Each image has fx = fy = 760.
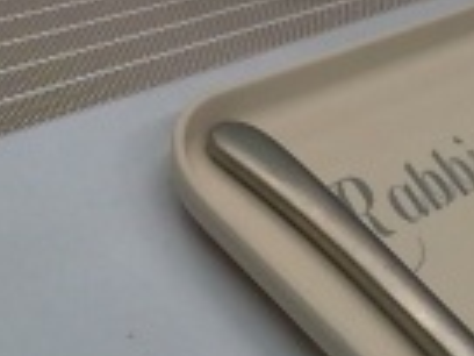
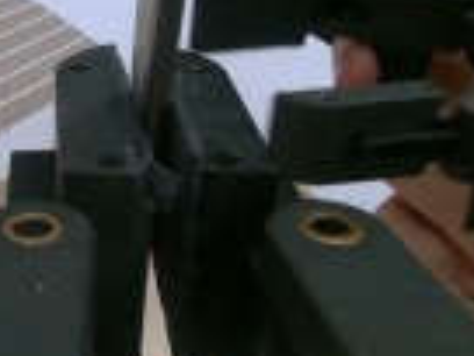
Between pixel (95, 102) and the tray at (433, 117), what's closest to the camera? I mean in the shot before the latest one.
Pixel (95, 102).
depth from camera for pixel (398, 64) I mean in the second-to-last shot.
0.280 meters.
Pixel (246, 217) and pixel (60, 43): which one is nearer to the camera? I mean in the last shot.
Pixel (246, 217).
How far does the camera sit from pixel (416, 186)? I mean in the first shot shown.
0.233 meters.
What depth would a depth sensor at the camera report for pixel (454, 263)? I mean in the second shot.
0.261 meters.
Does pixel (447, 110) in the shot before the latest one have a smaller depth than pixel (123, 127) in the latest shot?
Nope.
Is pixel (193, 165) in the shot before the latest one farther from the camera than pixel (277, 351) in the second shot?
Yep.
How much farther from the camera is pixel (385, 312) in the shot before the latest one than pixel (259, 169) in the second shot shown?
0.108 meters.
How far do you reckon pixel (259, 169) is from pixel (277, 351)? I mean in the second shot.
0.019 meters.
